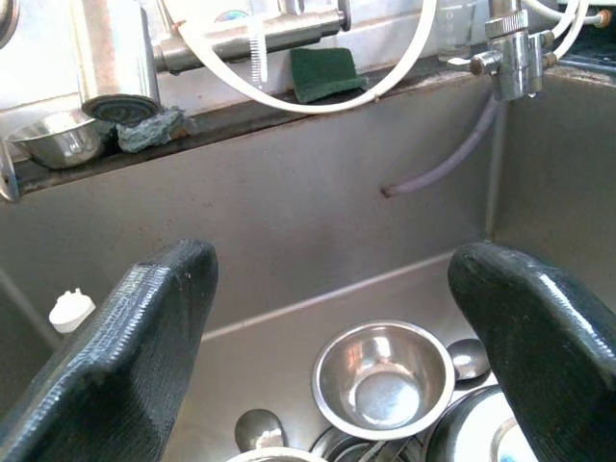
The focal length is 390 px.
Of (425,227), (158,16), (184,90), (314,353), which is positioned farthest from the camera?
(425,227)

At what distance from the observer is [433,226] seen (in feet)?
1.495

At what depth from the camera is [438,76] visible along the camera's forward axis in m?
0.366

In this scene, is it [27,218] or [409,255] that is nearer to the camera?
[27,218]

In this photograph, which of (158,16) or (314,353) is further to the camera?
(314,353)

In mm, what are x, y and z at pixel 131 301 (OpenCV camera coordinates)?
(-31, 12, 64)

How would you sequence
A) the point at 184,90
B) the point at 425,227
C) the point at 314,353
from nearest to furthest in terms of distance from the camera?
1. the point at 184,90
2. the point at 314,353
3. the point at 425,227

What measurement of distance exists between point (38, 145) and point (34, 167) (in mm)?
38

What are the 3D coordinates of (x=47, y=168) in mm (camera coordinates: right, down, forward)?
(-226, -52, 324)

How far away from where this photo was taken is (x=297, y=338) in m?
0.422

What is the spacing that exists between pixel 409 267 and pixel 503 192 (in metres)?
0.139

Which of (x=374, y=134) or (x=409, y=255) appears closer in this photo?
(x=374, y=134)

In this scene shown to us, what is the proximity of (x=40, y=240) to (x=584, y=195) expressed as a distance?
48.1 centimetres

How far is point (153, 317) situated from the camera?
0.064 meters

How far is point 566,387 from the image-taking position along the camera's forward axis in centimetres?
6.2

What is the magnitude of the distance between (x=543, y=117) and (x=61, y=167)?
433 millimetres

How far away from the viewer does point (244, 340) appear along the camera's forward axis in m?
0.430

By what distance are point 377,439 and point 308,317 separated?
0.578 ft

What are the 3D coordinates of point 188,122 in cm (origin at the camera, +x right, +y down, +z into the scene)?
(-11.6, -9.9, 35.4)

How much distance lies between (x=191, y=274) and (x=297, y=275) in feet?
1.166

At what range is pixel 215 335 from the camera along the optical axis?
0.439 m

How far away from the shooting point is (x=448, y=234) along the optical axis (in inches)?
18.42

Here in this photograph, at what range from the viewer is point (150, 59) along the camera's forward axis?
0.130 m
